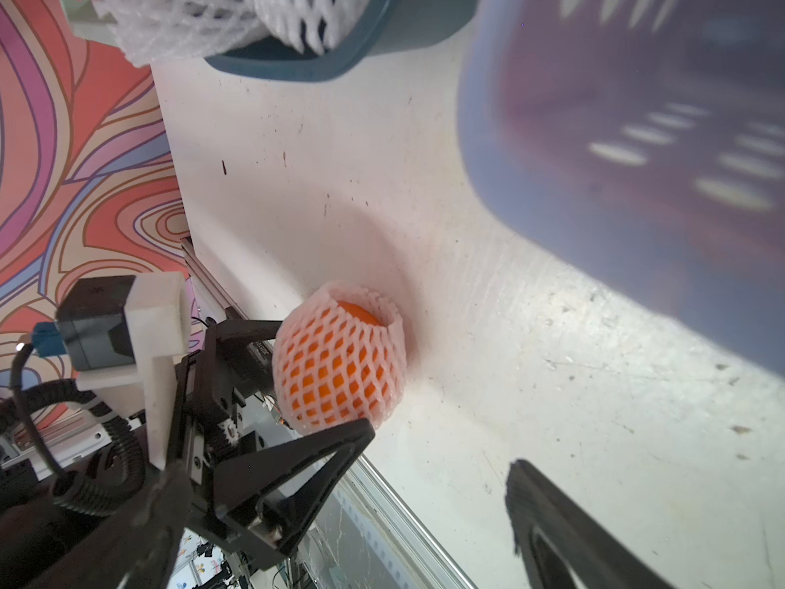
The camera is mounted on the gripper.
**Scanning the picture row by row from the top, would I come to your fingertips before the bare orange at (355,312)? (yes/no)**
No.

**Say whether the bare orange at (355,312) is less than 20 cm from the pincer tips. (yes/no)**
Yes.

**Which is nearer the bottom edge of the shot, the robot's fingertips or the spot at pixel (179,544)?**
The spot at pixel (179,544).

